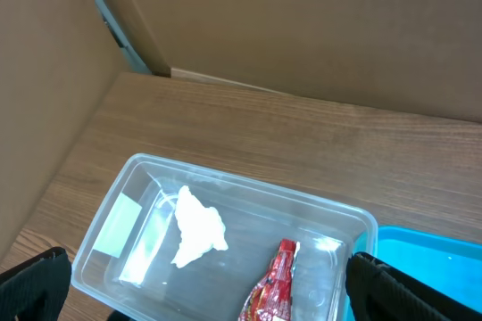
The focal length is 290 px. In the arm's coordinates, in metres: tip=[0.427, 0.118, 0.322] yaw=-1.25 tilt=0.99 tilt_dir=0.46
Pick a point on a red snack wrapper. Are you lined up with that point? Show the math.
Red snack wrapper: at (267, 307)
Where the gripper would land, going straight down: (259, 308)
Offset right in the image ≈ 0.009 m
Offset up in the image ≈ 0.001 m
Image right, in the arm's axes = (cos(yaw), sin(yaw)) = (cos(-1.25), sin(-1.25)) = (0.315, -0.949)
Image up, in the arm's axes = (-sin(yaw), cos(yaw)) = (0.949, 0.315)
Move = offset right × image right + offset up × image up = 0.009 × (0.315, -0.949) + 0.001 × (0.949, 0.315) = (0.004, -0.008) m
Target = tip + move = (0.427, 0.118) + (0.004, -0.008) = (0.431, 0.110) m
Length of the move = √(0.004² + (-0.008)²) = 0.009 m
Lined up (within 0.02 m)? 0.009 < 0.02, so yes
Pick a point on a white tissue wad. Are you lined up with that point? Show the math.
White tissue wad: at (200, 223)
Where the gripper would land, going straight down: (259, 308)
Offset right in the image ≈ -0.071 m
Offset up in the image ≈ 0.104 m
Image right, in the arm's axes = (cos(yaw), sin(yaw)) = (cos(-1.25), sin(-1.25)) = (0.315, -0.949)
Image up, in the arm's axes = (-sin(yaw), cos(yaw)) = (0.949, 0.315)
Move = offset right × image right + offset up × image up = -0.071 × (0.315, -0.949) + 0.104 × (0.949, 0.315) = (0.076, 0.100) m
Target = tip + move = (0.427, 0.118) + (0.076, 0.100) = (0.503, 0.218) m
Length of the move = √(0.076² + 0.100²) = 0.126 m
Lined up (within 0.02 m)? 0.126 ≥ 0.02, so no
